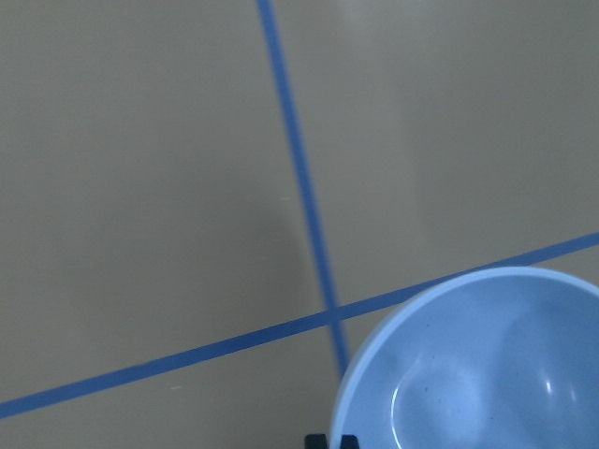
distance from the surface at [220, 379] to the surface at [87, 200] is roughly 147 mm
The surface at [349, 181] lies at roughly 309 mm from the camera.
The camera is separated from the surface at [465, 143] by 323 mm.
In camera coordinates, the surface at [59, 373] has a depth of 277 mm.
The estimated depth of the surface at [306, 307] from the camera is 302 mm.
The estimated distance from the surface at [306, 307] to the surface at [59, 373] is 165 mm.
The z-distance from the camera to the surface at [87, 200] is 283 mm.
